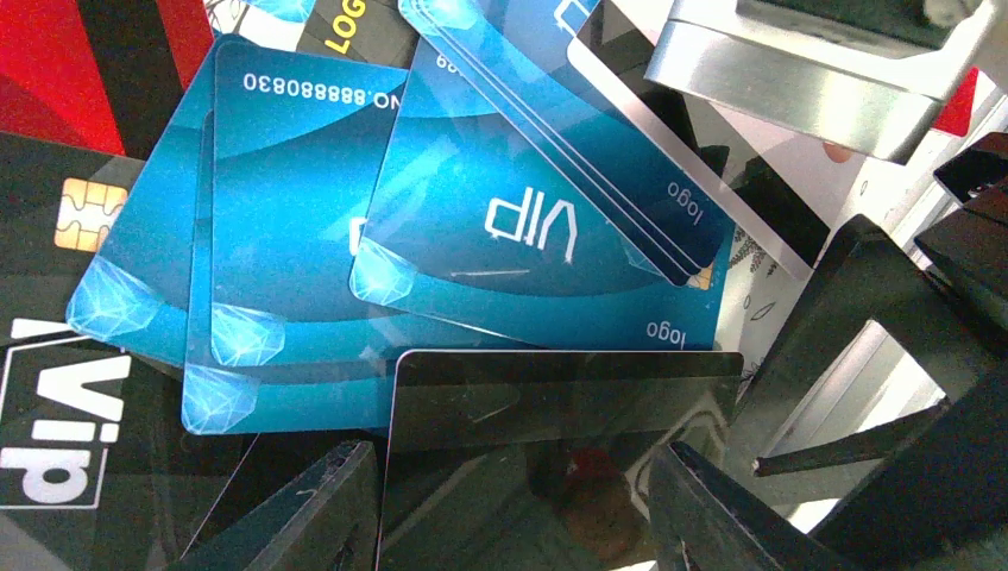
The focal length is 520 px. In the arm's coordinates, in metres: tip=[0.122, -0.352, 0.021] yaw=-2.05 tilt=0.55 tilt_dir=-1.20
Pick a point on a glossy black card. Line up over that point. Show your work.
Glossy black card: at (559, 416)
Going straight down, the gripper lands at: (503, 458)
Error right in the picture: about 0.012 m
Error up in the picture: about 0.007 m
Picture right, in the arm's axes = (cos(yaw), sin(yaw)) = (cos(-2.05), sin(-2.05)) = (-0.461, -0.887)
Picture up, in the arm's axes = (-sin(yaw), cos(yaw)) = (0.887, -0.461)
Move = error right * picture right + error up * picture up = 0.012 * (-0.461, -0.887) + 0.007 * (0.887, -0.461) = (0.001, -0.014) m
New position = tip + move = (0.122, -0.352) + (0.001, -0.014) = (0.123, -0.366) m
Length of the move = sqrt(0.001^2 + (-0.014)^2) = 0.014 m
Lined up to begin with (within 0.02 m)? 0.014 < 0.02, so yes
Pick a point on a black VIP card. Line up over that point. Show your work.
Black VIP card: at (73, 416)
Going straight down, the gripper lands at: (503, 458)
Error right in the picture: about -0.072 m
Error up in the picture: about 0.015 m
Picture right, in the arm's axes = (cos(yaw), sin(yaw)) = (cos(-2.05), sin(-2.05)) = (-0.461, -0.887)
Picture up, in the arm's axes = (-sin(yaw), cos(yaw)) = (0.887, -0.461)
Move = error right * picture right + error up * picture up = -0.072 * (-0.461, -0.887) + 0.015 * (0.887, -0.461) = (0.046, 0.057) m
New position = tip + move = (0.122, -0.352) + (0.046, 0.057) = (0.168, -0.295) m
Length of the move = sqrt(0.046^2 + 0.057^2) = 0.073 m
Lined up to begin with (within 0.02 m)? 0.073 >= 0.02, so no
